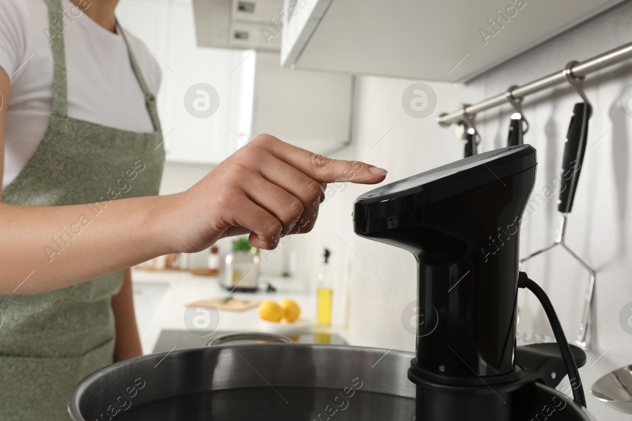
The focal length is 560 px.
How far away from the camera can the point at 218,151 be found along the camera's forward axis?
3387 mm

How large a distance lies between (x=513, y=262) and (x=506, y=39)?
18.2 inches

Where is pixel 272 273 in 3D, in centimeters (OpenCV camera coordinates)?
(-25, 37, 324)

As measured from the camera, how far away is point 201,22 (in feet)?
5.72

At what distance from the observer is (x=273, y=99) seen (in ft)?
6.29

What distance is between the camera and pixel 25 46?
2.22ft

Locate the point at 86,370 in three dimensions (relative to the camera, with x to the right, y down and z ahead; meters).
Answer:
(-0.33, 0.23, 0.80)

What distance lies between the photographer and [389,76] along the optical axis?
95cm

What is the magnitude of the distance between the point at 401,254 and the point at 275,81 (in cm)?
89

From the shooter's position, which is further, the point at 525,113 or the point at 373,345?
the point at 373,345

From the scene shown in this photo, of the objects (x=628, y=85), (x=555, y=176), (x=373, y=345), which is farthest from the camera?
(x=373, y=345)

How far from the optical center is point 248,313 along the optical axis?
79.0 inches

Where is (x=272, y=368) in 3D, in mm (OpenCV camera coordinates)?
(-35, 126, 445)

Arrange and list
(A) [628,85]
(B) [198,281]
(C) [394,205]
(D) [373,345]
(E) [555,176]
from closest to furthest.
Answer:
1. (C) [394,205]
2. (A) [628,85]
3. (E) [555,176]
4. (D) [373,345]
5. (B) [198,281]

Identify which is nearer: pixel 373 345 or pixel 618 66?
pixel 618 66

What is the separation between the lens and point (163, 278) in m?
3.02

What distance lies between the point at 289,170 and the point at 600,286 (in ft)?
1.44

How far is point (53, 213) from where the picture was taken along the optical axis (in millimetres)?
417

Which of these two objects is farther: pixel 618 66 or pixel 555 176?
pixel 555 176

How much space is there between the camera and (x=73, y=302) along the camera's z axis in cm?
74

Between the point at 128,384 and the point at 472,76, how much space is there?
754 millimetres

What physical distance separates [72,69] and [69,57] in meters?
0.02

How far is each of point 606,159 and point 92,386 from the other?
552mm
